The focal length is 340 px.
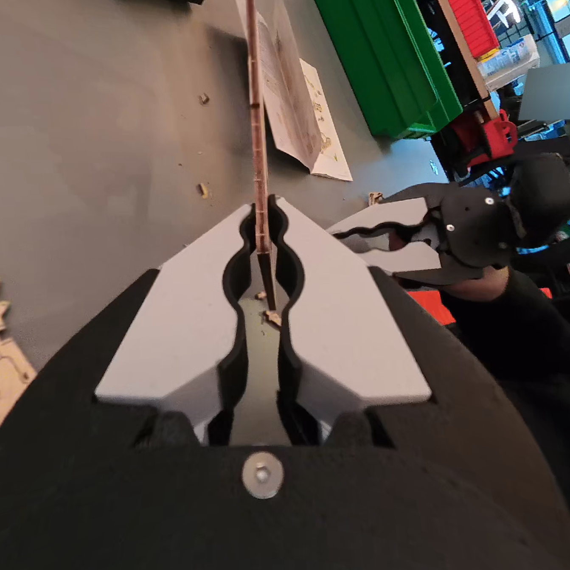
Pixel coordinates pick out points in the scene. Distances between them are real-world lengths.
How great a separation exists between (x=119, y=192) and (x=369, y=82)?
0.451 m

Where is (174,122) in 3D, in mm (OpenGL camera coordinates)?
(-79, 118, -226)

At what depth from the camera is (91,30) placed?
188 millimetres

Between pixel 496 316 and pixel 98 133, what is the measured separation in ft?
1.364

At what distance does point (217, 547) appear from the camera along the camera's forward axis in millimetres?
47

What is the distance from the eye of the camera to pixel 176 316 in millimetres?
80

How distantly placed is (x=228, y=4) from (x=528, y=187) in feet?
1.046

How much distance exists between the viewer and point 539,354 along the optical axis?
1.360 ft

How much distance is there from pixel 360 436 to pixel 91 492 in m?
0.041

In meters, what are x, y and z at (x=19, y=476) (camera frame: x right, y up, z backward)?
(-0.041, -0.029, -0.055)

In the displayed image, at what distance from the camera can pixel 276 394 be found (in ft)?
0.803

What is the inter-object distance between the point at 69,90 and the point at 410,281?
0.284 m

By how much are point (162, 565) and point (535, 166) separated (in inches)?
10.73

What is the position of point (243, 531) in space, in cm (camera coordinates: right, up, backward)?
(-0.6, -3.1, -4.9)

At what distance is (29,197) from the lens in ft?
0.491

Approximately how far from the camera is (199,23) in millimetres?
267

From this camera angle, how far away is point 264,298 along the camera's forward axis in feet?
0.824

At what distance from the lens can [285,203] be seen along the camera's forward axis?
122 millimetres
